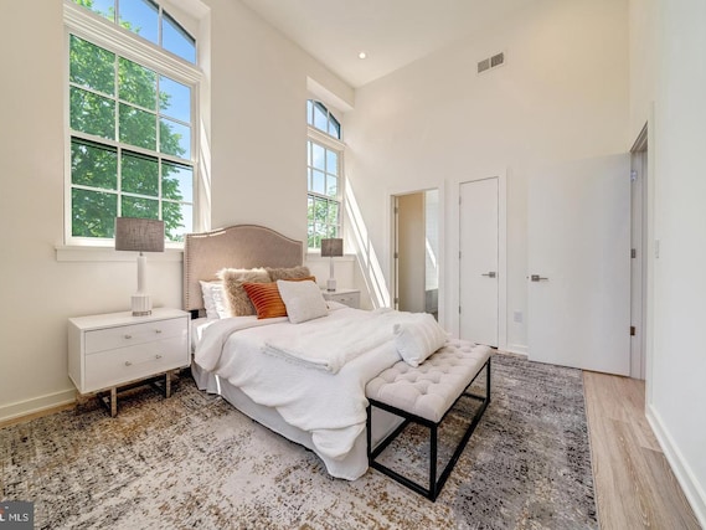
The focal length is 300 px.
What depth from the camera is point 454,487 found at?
4.65ft

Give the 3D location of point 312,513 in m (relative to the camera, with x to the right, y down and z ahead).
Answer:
(-0.18, 1.06, 1.26)

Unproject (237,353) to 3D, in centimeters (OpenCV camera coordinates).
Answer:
(-80, 61, 200)

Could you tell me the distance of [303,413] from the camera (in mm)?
1561

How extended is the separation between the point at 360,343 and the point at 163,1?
11.9 ft

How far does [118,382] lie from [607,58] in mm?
5048

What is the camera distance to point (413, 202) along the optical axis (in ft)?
17.5

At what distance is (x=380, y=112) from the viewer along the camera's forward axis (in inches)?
184

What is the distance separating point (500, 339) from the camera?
358 centimetres

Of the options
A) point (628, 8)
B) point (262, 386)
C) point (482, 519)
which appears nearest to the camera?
point (482, 519)

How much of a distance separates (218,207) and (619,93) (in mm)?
4083

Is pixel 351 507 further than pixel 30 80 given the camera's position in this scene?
No

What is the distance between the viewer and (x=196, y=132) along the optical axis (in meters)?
3.02

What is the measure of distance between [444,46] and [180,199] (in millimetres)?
3867

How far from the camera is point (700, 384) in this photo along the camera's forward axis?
139 cm

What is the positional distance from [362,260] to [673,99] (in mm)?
3716

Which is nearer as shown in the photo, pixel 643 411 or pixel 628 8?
pixel 643 411

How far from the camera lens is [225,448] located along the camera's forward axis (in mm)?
1686

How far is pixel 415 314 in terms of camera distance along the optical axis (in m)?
2.62

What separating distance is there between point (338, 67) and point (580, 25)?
9.53ft

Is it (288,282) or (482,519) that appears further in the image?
(288,282)

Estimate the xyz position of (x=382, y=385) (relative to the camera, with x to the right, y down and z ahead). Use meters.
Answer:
(0.15, 0.61, 1.51)

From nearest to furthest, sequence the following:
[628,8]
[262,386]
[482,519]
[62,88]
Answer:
1. [482,519]
2. [262,386]
3. [62,88]
4. [628,8]
